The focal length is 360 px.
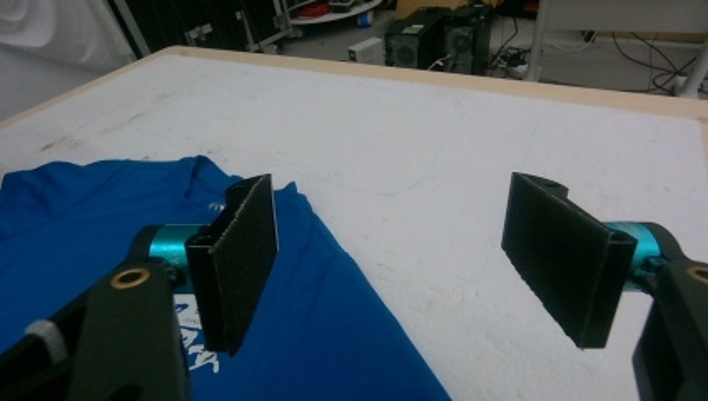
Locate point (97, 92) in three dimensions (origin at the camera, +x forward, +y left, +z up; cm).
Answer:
(58.7, 41.7, 17.5)

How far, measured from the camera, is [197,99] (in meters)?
0.506

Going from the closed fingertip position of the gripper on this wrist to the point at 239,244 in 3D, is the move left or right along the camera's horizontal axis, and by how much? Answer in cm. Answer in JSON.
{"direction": "left", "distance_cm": 3.5}

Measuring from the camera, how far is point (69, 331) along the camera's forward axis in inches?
2.51

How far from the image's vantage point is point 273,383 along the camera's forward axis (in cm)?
19.1

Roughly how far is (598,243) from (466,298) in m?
0.162

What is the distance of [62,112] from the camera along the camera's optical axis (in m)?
0.540

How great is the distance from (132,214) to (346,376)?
246mm

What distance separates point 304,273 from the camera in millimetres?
240

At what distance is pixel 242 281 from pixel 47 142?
543mm

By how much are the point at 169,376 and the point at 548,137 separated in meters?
0.357

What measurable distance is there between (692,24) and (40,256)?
190.7 centimetres

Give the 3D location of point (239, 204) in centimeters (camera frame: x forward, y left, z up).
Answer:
(8.6, 2.7, -0.1)

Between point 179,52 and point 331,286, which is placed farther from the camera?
point 179,52

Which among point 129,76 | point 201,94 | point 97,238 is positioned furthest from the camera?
point 129,76

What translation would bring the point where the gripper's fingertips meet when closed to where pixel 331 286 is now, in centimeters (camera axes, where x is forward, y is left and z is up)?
(11.6, 2.3, -4.8)

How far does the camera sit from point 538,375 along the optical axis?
0.184 m

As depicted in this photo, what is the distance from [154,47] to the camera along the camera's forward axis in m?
1.776

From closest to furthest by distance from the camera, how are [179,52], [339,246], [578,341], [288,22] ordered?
[578,341] → [339,246] → [179,52] → [288,22]

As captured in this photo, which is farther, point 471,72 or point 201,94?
point 471,72

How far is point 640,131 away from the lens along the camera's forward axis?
31.9 centimetres

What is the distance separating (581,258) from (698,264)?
18 millimetres

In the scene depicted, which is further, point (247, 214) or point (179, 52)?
point (179, 52)

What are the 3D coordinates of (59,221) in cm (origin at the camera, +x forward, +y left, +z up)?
(32.6, 26.6, -1.9)

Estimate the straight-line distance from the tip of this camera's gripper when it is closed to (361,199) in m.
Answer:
0.189

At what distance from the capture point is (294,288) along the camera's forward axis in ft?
0.765

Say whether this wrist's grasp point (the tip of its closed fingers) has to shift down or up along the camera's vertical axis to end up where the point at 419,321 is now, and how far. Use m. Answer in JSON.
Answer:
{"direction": "down", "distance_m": 0.065}
